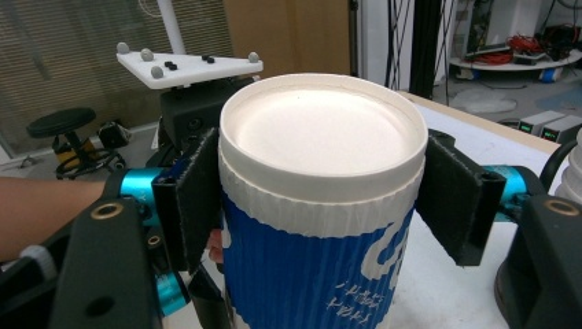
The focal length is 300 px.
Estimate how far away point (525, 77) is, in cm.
244.3
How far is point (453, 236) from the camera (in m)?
0.079
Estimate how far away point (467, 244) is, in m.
0.075
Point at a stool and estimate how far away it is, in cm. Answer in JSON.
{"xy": [59, 124], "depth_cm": 164.6}
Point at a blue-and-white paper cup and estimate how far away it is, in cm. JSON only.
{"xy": [324, 135], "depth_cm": 8.4}
